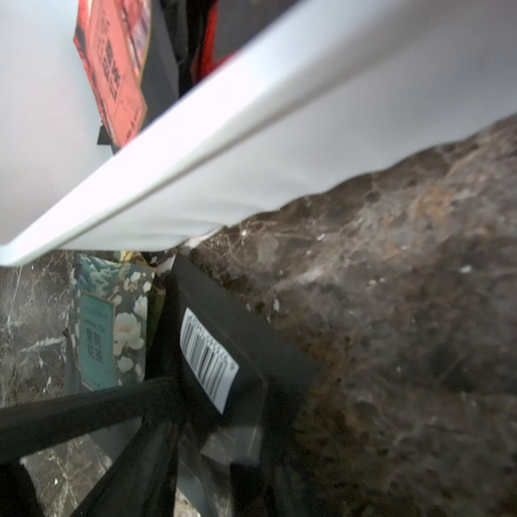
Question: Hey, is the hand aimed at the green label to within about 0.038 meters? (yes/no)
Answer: no

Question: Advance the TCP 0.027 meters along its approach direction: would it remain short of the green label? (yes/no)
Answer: yes

